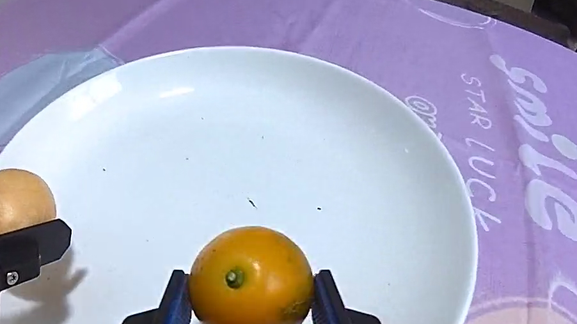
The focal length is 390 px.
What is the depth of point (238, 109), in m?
0.262
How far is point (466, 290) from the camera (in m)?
0.141
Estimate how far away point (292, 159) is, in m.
0.236
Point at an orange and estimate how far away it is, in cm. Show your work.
Location: (251, 285)
Edges: (188, 286), (313, 286)
Size in pixels = 313 - 188 = 125 px
Real size: about 3.6 cm
Depth = focal length * real size / size in pixels = 390 * 3.6 / 125 = 11.2 cm
